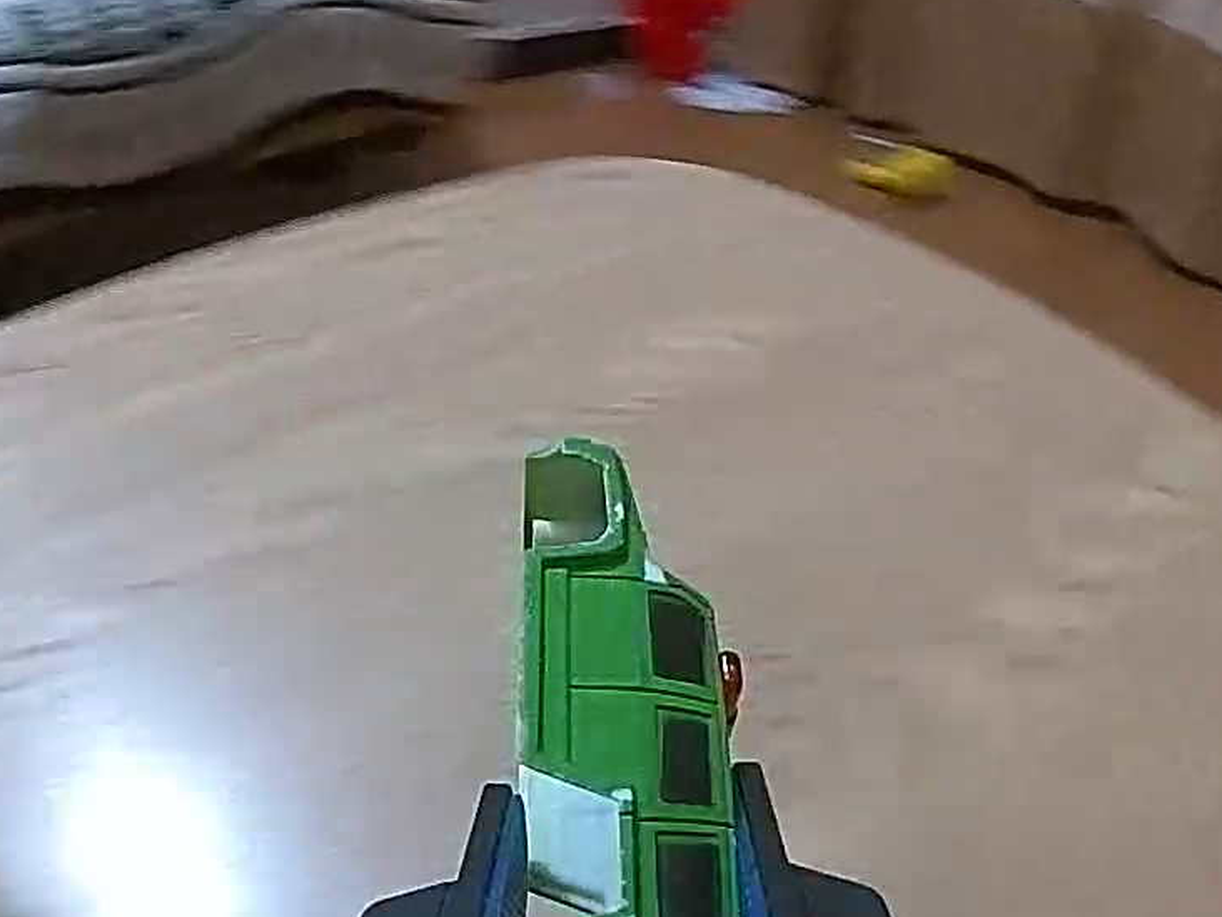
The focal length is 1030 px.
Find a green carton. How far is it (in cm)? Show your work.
Pixel: (623, 740)
Opposite edges: (517, 750), (731, 753)
Span in pixels = √((731 - 517)² + (753 - 750)²) = 214 px
True span ≈ 2.3 cm
Distance from the camera = focal length × true span / span in pixels = 1030 × 2.3 / 214 = 11.1 cm
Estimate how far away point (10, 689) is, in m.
0.26
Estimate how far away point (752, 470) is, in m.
0.35
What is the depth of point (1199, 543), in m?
0.34
